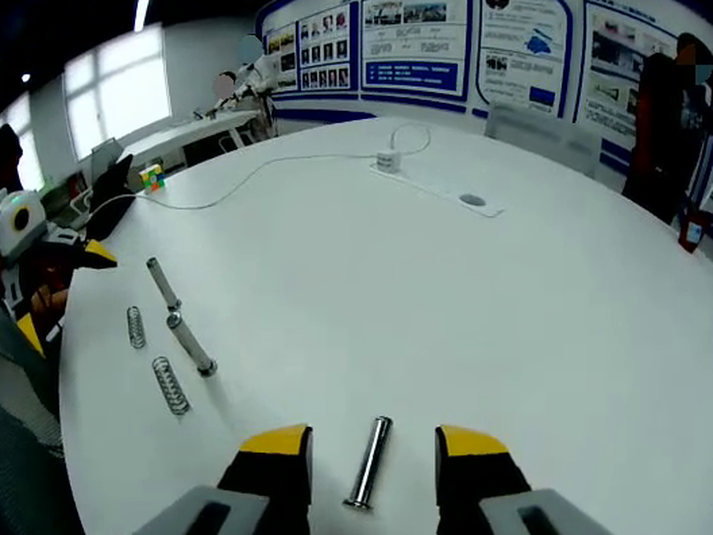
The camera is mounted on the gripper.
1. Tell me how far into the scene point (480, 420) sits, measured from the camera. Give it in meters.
0.149 meters
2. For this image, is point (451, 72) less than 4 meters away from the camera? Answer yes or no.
yes
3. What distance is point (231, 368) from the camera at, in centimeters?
18.9 centimeters
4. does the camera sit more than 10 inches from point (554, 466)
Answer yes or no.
no
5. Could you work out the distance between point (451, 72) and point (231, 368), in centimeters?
237.7 centimeters
